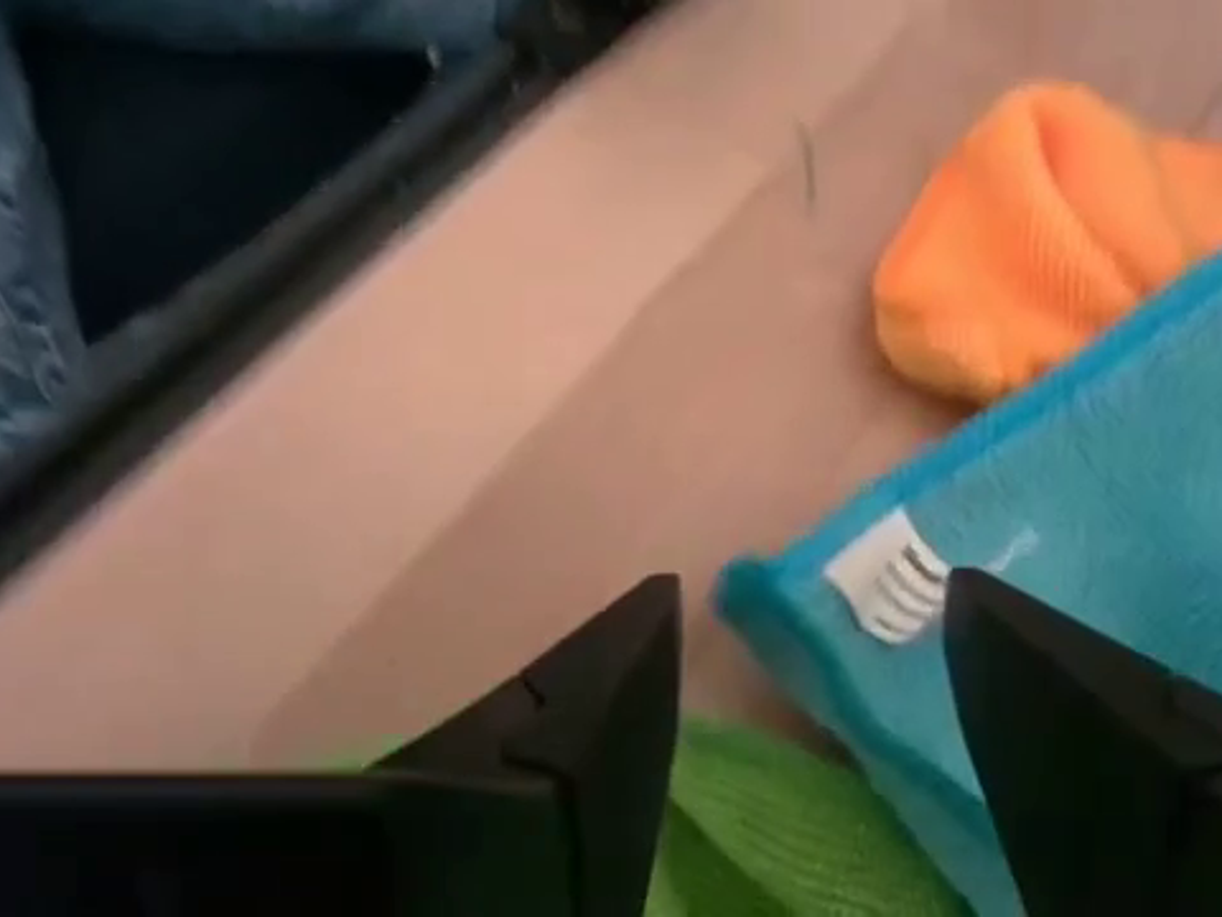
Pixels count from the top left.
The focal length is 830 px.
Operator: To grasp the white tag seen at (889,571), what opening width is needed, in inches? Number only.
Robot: 0.6
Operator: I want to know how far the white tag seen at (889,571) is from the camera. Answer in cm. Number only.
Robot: 11.8
